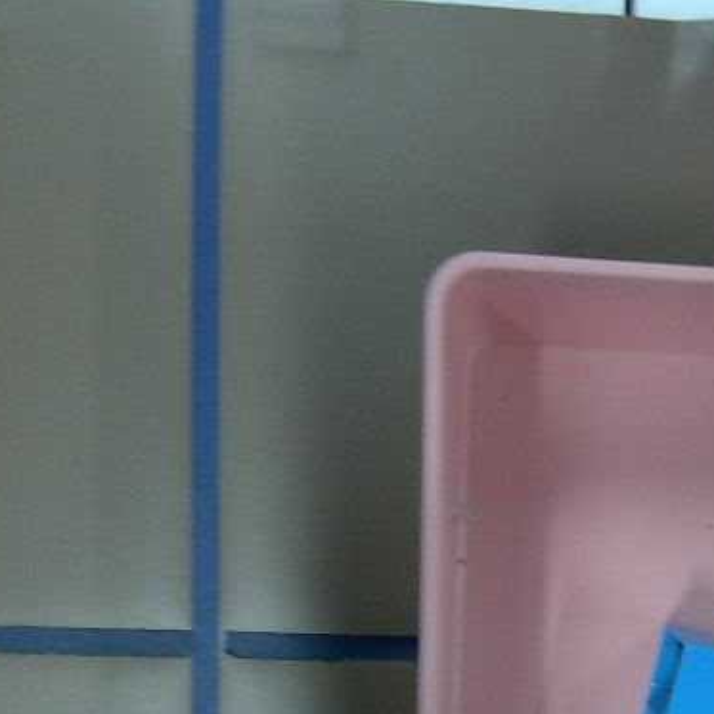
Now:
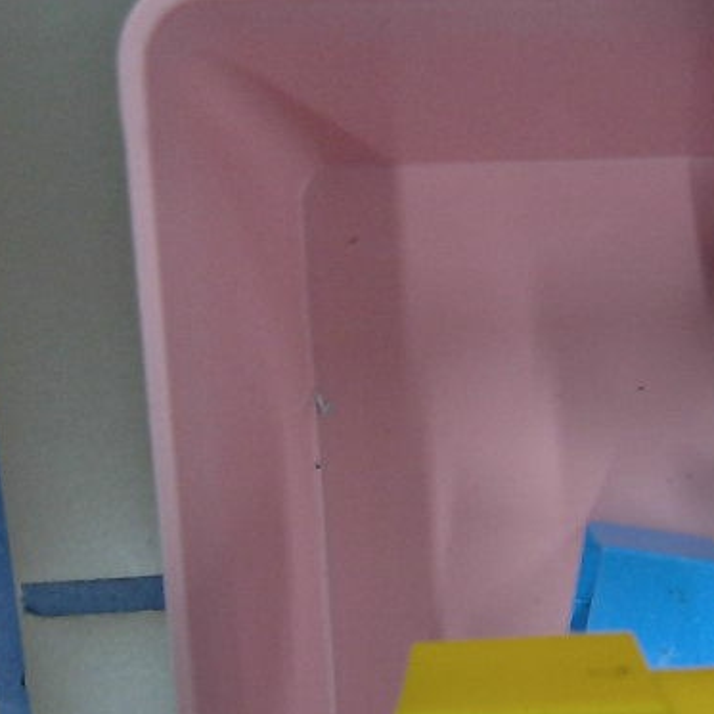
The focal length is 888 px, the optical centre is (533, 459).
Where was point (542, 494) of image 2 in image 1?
[629, 599]
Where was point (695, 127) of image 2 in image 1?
out of view
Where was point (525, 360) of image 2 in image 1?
[625, 497]
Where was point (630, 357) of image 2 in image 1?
[703, 501]
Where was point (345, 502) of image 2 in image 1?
[480, 592]
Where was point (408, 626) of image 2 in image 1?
[517, 693]
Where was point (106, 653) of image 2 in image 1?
[282, 693]
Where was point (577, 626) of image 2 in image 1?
[655, 703]
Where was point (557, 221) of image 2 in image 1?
[658, 398]
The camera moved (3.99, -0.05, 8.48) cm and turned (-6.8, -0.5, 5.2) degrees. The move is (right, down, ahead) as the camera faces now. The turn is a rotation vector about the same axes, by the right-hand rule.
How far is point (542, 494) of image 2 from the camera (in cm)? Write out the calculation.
Same point in image 1: (629, 599)
Lens distortion: small
Without the rotation = (629, 599) rotated by (6.8, 0.5, -5.2) degrees = (643, 483)
Shift in x = 643 - 542 = 101 px
Pixels from centre = 643 - 533 = 110 px
Depth = (focal length * move right - pixels from centre * move ahead) / shift = (888 * 3.99 - 110 * 8.48) / 101 = (3543.12 - 932.8) / 101 = 2610.32 / 101 = 25.8 cm
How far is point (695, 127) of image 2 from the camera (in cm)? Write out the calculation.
Same point in image 1: out of view, so can't triangulate
Depth ~ 22.7 cm
